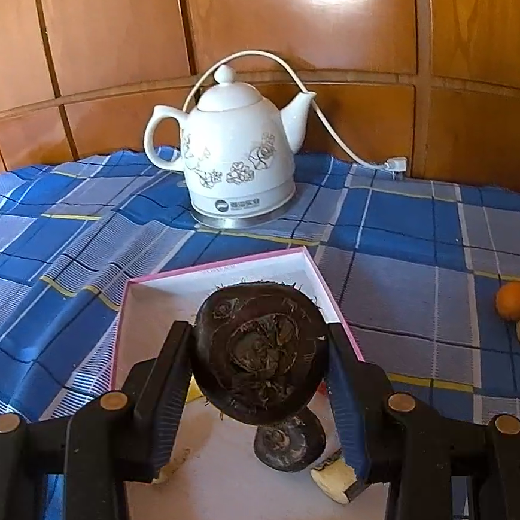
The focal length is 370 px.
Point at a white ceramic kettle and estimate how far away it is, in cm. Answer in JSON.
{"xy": [237, 152], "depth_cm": 42.6}
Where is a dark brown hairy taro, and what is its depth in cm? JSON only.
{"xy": [261, 353], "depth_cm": 10.3}
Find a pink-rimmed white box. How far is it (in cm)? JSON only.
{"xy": [151, 313], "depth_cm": 35.3}
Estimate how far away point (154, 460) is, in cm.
6.4
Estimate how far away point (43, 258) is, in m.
0.47
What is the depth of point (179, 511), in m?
0.19
